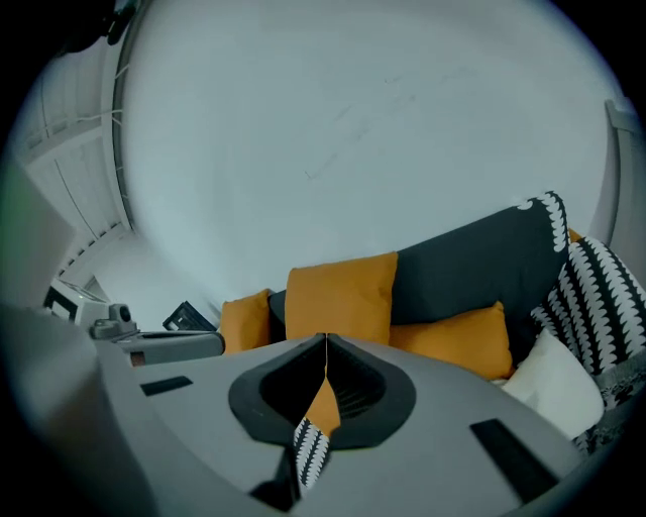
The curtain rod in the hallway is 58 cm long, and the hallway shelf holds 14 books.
**Which is further into the scene, the point at column 357, row 197 or the point at column 299, row 243?**
The point at column 299, row 243, I'd say.

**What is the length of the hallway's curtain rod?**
58 cm

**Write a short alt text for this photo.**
A fisheye view from a gripper shows orange, dark and white pillows against a pale wall.

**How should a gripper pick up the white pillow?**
Pinch a corner gently and lift slowly.

**The point at column 410, row 128 — depth, in cm?**
Depth: 22.4 centimeters.

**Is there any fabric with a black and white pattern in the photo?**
Yes, there is.

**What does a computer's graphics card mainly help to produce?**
Images on the screen.

**If I'm looking through this camera, how far away is the large orange pillow @ column 344, row 299, in cm?**
The camera is 35.0 centimeters from the large orange pillow @ column 344, row 299.

